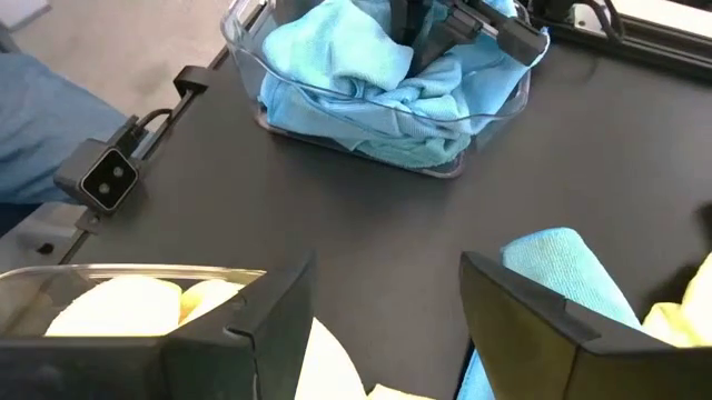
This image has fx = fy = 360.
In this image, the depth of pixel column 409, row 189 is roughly three hundred sixty-two millimetres.
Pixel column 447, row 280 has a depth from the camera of three hundred eighteen millimetres.
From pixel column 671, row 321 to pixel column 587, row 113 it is two hundred fifty-four millimetres.
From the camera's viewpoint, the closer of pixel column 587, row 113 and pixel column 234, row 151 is pixel column 234, row 151.
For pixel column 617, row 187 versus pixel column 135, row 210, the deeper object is pixel column 617, row 187.
